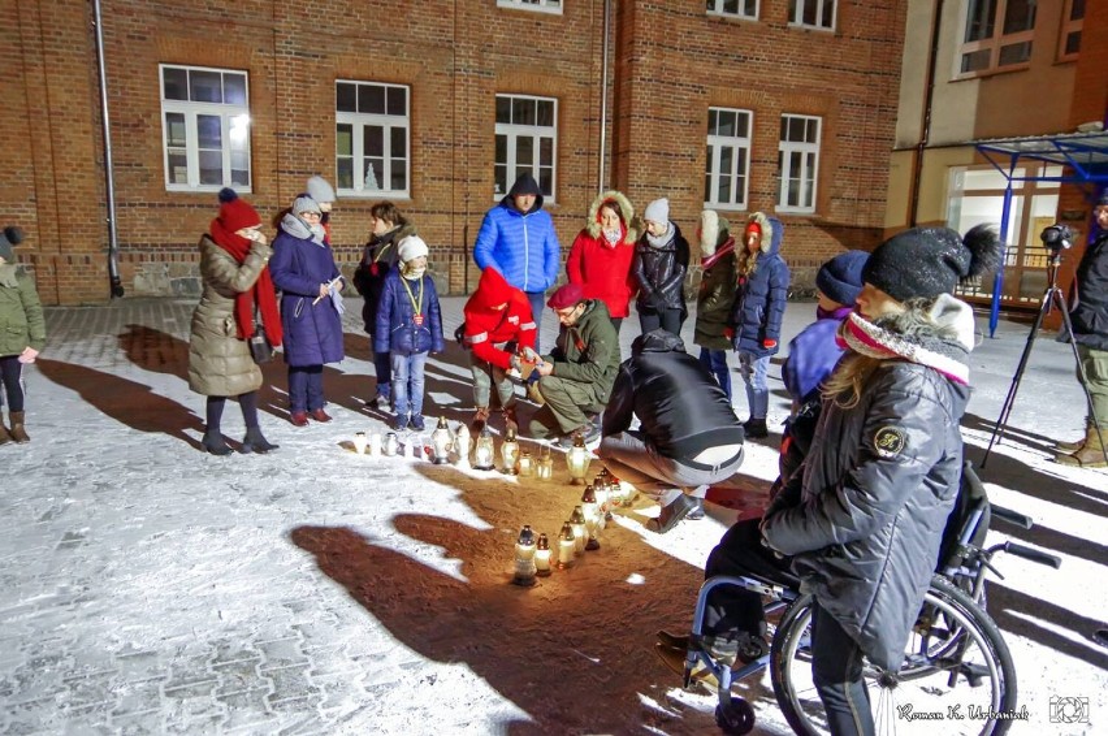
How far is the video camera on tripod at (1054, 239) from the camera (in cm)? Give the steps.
Edge pixels: (1040, 238), (1072, 238)
Physical size ≈ 23.3 cm
Apparent size = 1072 − 1040 = 32 px
Focal length ≈ 800 px
Depth = focal length × physical size / apparent size = 800 × 23.3 / 32 = 582.5 cm
